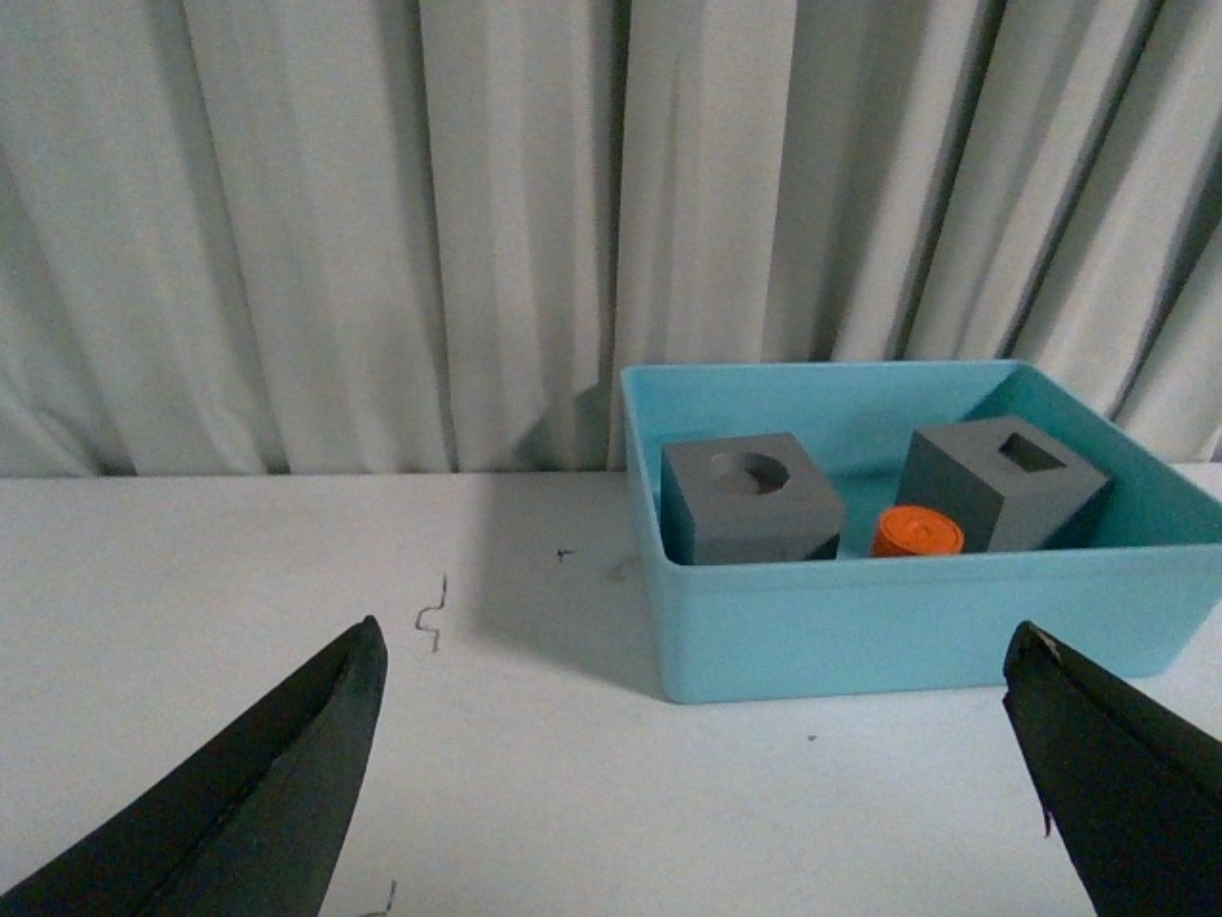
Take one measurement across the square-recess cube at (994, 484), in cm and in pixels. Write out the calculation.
True size ≈ 12.9 cm
Opposite edges: (913, 434), (1082, 539)
Size in pixels = √((1082 - 913)² + (539 - 434)²) = 199 px
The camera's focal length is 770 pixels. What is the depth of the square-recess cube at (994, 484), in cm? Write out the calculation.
Distance from the camera = focal length × true size / size in pixels = 770 × 12.9 / 199 = 49.9 cm
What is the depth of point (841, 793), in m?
0.377
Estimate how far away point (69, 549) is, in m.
0.528
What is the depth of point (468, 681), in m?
0.433
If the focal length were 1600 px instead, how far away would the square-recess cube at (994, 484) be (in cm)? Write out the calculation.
Distance from the camera = focal length × true size / size in pixels = 1600 × 12.9 / 199 = 103.7 cm
